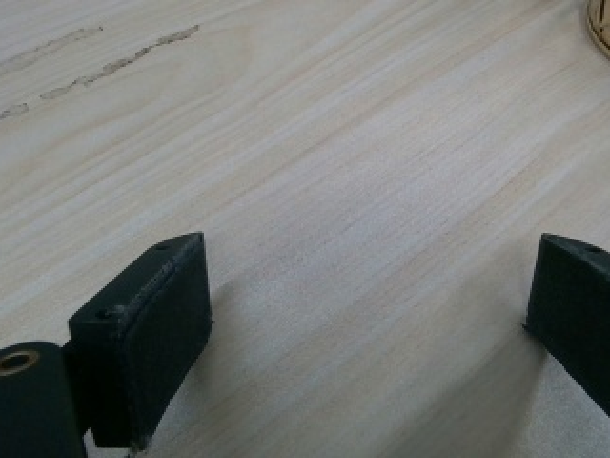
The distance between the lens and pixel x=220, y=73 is 15 cm.
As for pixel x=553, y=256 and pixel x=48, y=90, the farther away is pixel x=48, y=90.
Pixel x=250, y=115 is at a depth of 14 cm.
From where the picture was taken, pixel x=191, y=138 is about 14 cm away.
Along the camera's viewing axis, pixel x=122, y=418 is 6 cm out.
